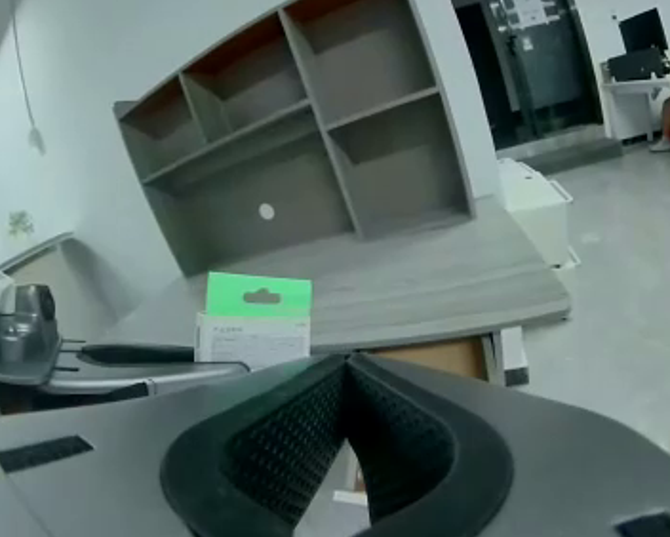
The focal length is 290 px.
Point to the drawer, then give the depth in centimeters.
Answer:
(431, 357), 45.6 centimeters

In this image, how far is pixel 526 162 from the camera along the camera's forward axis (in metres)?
2.432

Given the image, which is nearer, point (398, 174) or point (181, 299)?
point (398, 174)

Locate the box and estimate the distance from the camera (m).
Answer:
[256,315], 0.178 m

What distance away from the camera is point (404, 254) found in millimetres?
537

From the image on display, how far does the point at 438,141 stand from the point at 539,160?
8.678 feet

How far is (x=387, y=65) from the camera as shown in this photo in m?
0.537

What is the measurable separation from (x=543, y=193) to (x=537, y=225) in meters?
0.152

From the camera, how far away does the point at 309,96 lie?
0.522 metres

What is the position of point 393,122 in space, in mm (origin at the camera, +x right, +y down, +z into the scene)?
(135, -340, 608)

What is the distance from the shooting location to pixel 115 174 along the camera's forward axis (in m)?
0.950

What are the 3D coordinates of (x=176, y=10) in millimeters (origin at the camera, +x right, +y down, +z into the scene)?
(-494, -726, 582)

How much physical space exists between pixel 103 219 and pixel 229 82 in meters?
0.920

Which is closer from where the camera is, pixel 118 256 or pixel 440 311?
pixel 440 311

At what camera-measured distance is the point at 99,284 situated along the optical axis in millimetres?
1372

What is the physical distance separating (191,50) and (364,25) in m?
0.514

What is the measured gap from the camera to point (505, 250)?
1.347 ft

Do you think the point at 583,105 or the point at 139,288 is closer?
the point at 139,288

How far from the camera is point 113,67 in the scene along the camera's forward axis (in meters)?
0.729
